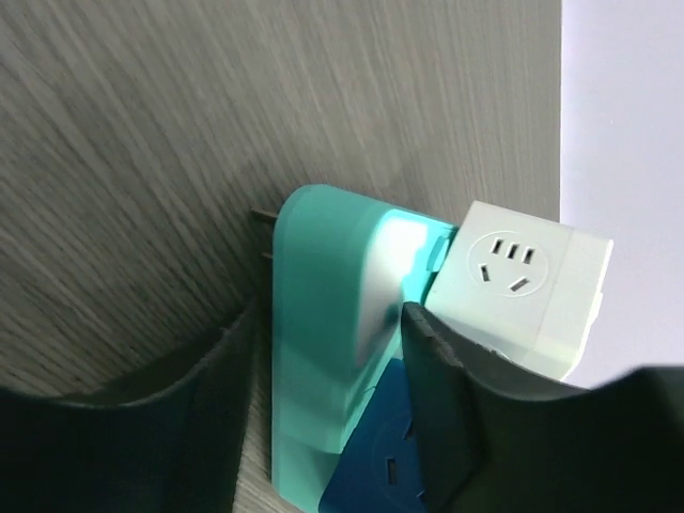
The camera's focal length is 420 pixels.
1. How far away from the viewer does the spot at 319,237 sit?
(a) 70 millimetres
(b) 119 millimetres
(b) 119 millimetres
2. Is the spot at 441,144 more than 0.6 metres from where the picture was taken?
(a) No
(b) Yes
(a) No
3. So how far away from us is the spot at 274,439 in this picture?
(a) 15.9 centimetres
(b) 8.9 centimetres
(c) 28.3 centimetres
(a) 15.9 centimetres
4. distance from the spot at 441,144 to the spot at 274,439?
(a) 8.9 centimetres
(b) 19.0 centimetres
(b) 19.0 centimetres
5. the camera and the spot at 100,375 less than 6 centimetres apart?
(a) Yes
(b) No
(b) No
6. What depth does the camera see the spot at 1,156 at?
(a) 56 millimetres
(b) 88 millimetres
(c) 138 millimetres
(b) 88 millimetres
